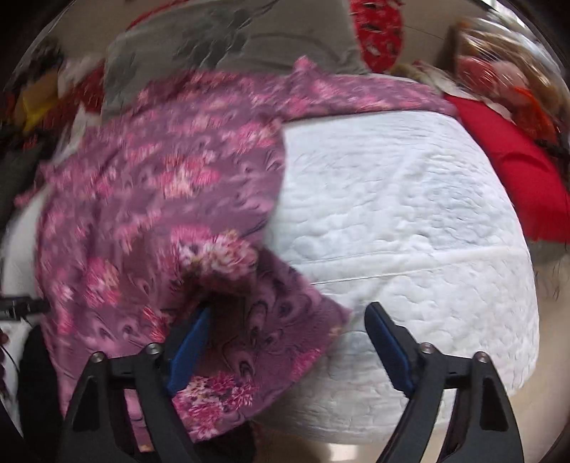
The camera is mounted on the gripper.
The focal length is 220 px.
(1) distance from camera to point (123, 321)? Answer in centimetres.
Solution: Estimated at 12.4 centimetres.
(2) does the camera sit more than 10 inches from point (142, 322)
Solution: No
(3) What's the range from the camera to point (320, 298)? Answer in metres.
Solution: It's roughly 0.130 metres from the lens.
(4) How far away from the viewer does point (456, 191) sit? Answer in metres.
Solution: Approximately 0.175 metres.
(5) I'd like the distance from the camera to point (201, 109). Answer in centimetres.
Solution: Its depth is about 26.1 centimetres.
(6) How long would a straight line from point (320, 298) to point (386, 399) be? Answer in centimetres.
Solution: The distance is about 9.3 centimetres.
